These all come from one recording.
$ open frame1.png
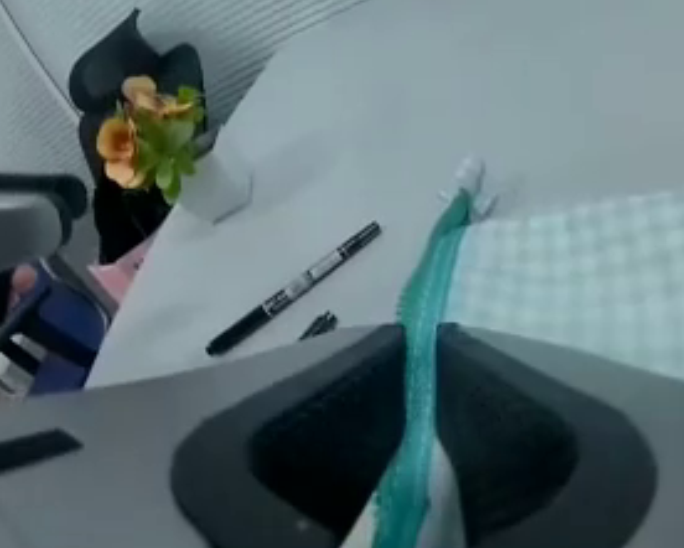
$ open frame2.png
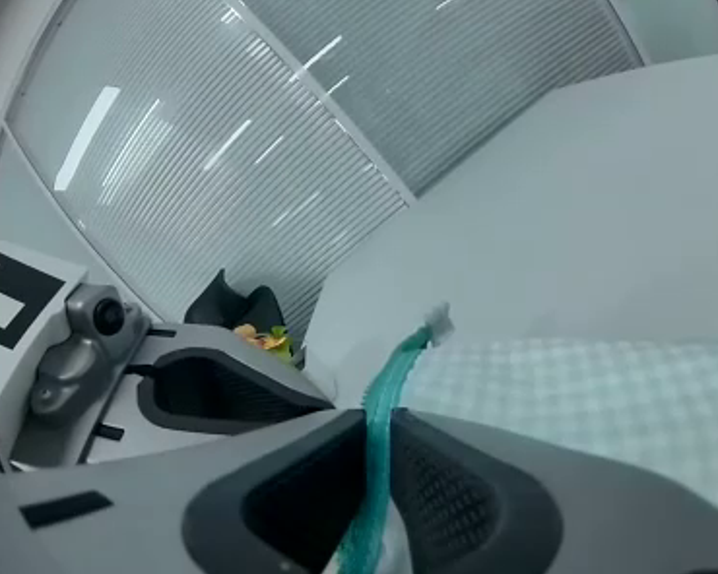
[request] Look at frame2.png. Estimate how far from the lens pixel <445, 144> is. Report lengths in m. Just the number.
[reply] 0.833
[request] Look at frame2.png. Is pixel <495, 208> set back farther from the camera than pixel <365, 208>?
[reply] no
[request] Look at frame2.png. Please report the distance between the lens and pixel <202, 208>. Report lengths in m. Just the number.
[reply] 0.928
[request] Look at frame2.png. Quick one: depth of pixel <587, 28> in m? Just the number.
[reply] 0.621
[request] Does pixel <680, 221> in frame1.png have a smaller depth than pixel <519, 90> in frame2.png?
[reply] yes
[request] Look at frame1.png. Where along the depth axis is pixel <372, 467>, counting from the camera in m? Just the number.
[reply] 0.109
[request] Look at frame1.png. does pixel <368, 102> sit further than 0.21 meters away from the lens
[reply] yes
